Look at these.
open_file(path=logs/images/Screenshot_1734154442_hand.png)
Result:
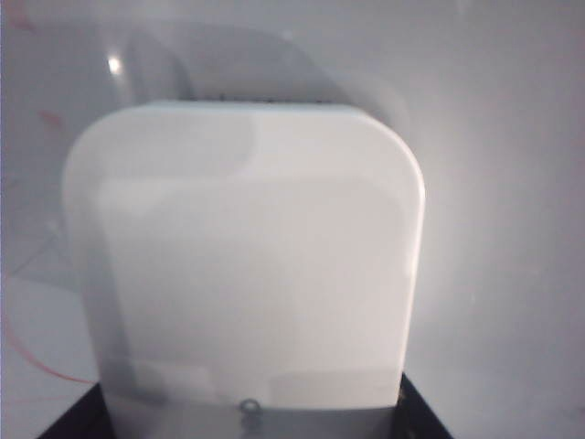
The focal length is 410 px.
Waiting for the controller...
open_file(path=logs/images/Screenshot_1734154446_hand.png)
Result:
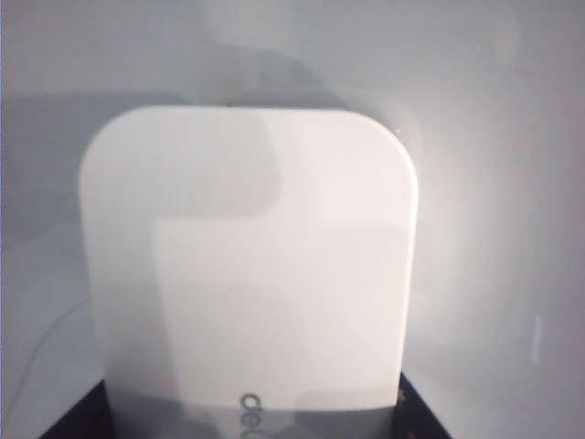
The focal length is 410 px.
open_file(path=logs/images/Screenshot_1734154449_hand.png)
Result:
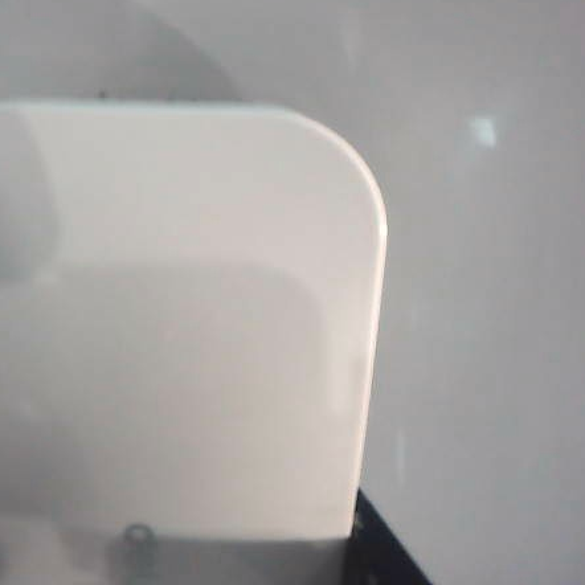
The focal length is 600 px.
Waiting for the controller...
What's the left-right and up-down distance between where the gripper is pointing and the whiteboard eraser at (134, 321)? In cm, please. Left 0.1 centimetres, up 3.4 centimetres.
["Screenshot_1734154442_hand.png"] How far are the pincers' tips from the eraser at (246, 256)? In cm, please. 3.6 centimetres.
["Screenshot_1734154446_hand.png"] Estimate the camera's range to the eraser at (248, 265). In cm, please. 8.0 centimetres.
